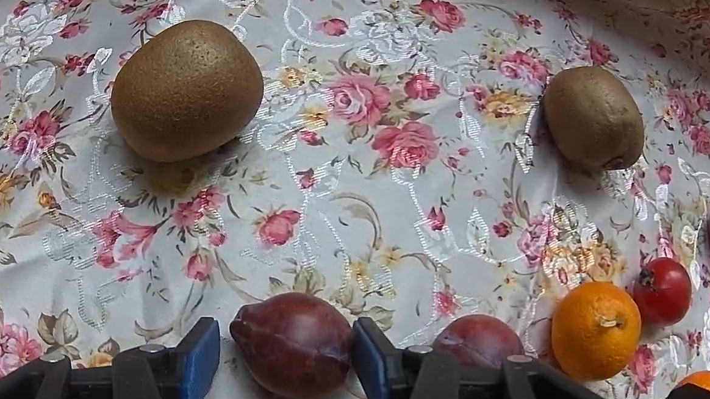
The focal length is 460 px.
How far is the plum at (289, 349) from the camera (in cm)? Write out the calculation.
Real size ≈ 3.6 cm
Edges: (245, 365), (350, 328)
Size in the image = √((350 − 245)² + (365 − 328)²) = 111 px
Distance from the camera = focal length × real size / size in the image = 460 × 3.6 / 111 = 14.9 cm
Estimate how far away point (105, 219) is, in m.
0.172
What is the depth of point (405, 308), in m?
0.172
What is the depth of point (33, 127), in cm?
18.2
